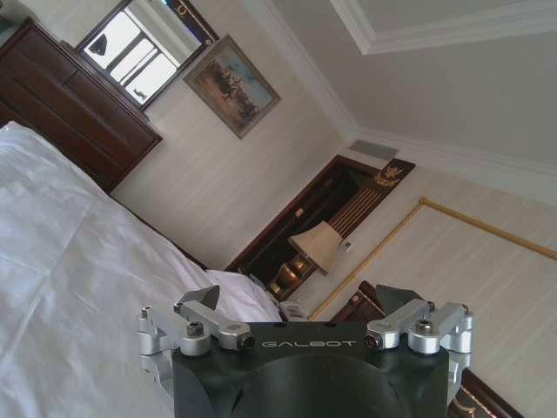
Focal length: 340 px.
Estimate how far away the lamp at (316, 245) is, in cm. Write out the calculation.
True span ≈ 31.0 cm
Endpoints: (307, 256), (332, 228)
Apparent span = sqrt((332 - 307)^2 + (256 - 228)^2) = 38 px
Distance from the camera = focal length * true span / apparent span = 340 * 31.0 / 38 = 277.4 cm
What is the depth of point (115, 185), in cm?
286.5
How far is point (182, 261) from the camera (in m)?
1.626
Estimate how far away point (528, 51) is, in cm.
166.7
